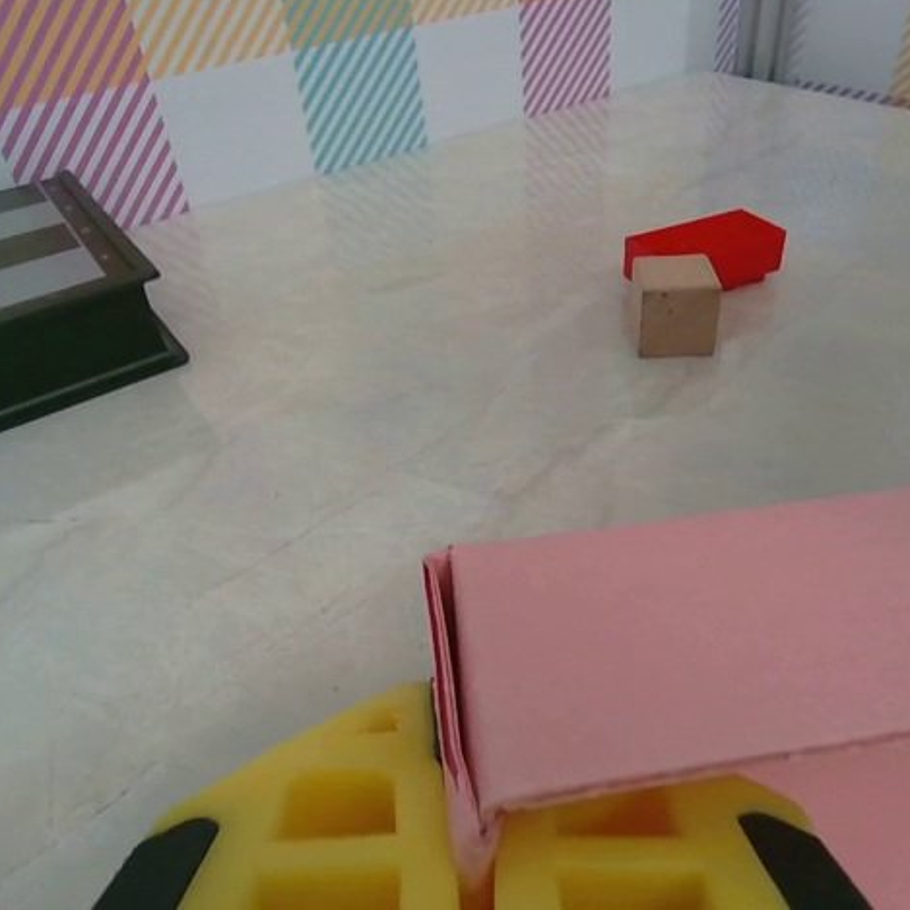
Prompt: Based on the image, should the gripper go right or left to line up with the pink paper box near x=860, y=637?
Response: Right

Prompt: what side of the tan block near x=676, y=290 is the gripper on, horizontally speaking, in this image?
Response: Left

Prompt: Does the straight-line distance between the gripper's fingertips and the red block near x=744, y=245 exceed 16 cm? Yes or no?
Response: Yes

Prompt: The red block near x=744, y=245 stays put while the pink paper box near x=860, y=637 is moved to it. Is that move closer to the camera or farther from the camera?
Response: Farther

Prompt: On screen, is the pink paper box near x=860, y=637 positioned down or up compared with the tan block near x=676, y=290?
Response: Down

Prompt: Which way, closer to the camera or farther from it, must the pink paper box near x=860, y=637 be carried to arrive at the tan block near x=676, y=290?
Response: Farther

